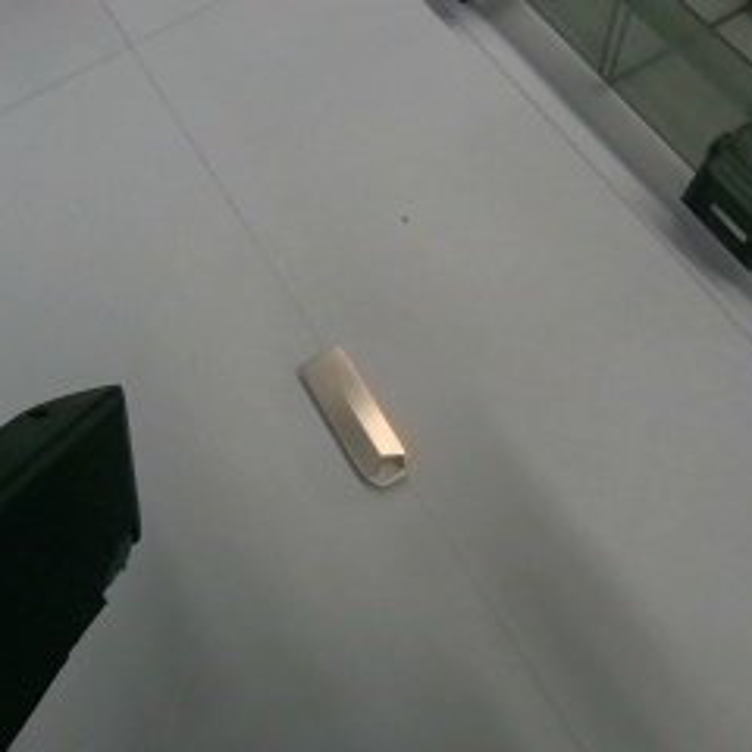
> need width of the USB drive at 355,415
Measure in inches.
About 0.5 in, judging by the image.
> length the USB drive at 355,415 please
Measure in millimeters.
I make the USB drive at 355,415 about 39 mm.
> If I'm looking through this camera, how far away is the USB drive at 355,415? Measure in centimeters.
Looks like 17.2 cm.
